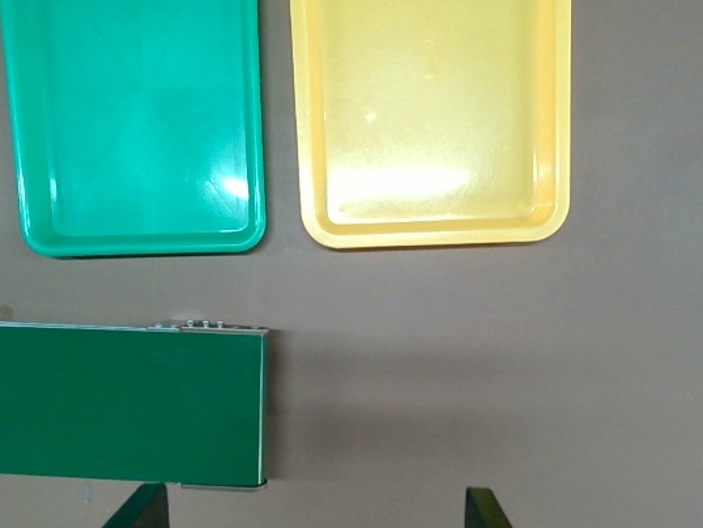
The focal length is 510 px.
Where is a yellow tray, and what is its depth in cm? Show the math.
Pixel: (434, 101)
Edge pixels: (298, 124), (569, 124)
Apparent size = 569 - 298 = 271 px
Actual size ~ 26.6 cm
Distance = focal length * actual size / apparent size = 510 * 26.6 / 271 = 50.1 cm
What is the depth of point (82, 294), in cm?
54.3
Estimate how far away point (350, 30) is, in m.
0.506
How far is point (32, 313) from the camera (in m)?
0.547
